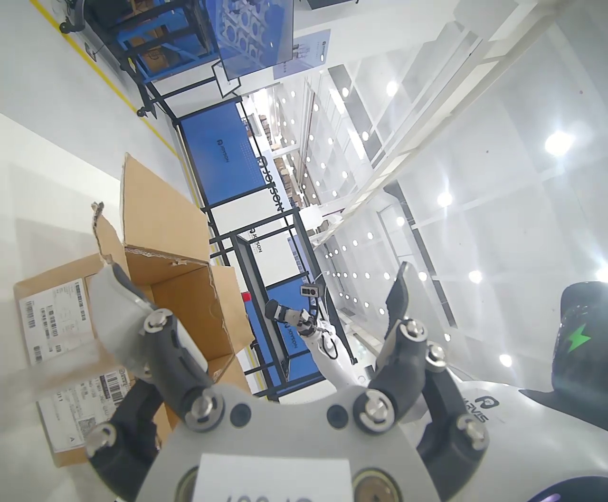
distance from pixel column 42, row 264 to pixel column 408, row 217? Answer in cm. approximately 563.2 centimetres
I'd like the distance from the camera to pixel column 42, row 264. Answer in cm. approximately 30.8 centimetres
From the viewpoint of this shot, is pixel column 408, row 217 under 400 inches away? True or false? true
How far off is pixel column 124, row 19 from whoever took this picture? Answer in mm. approximately 1691 millimetres
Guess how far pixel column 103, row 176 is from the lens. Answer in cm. approximately 50.6 centimetres
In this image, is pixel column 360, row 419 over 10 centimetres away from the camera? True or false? false
